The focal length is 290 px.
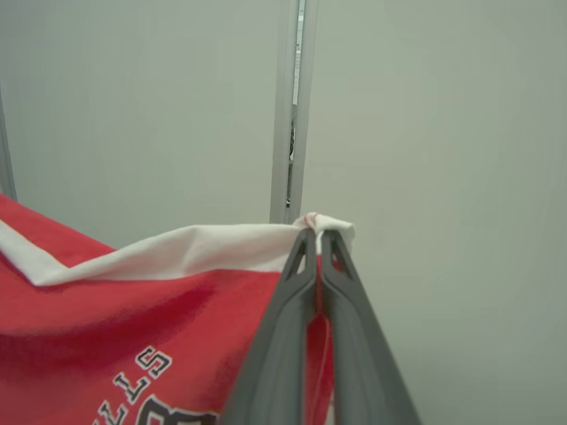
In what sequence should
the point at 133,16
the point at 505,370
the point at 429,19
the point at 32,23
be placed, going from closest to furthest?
the point at 429,19 < the point at 505,370 < the point at 133,16 < the point at 32,23

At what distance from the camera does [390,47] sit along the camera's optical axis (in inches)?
22.52

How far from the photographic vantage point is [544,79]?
1.610ft

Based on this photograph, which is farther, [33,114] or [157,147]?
[33,114]

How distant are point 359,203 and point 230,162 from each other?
33.5 centimetres

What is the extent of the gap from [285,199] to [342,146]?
0.189m

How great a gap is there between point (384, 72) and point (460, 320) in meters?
0.573

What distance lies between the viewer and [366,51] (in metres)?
0.589

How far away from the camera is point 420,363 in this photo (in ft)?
2.252

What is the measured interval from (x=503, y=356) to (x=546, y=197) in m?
0.367

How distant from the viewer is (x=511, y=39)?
1.625ft

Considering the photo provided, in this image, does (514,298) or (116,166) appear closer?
(514,298)

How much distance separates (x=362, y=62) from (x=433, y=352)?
0.680m

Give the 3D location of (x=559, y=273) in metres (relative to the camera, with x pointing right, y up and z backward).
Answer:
(0.565, -0.126, -0.544)

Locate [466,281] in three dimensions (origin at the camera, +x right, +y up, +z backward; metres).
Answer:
(0.404, -0.154, -0.614)

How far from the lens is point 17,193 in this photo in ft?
3.323

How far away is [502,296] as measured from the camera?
592 millimetres

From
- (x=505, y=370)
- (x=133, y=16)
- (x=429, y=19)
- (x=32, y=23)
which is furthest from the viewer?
(x=32, y=23)

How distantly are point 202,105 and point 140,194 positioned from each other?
0.316 m

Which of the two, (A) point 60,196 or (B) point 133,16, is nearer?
(B) point 133,16

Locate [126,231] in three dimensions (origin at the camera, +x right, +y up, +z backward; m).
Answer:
(-0.462, -0.057, -0.904)

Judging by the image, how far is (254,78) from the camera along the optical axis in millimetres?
677

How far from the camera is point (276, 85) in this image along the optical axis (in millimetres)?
663
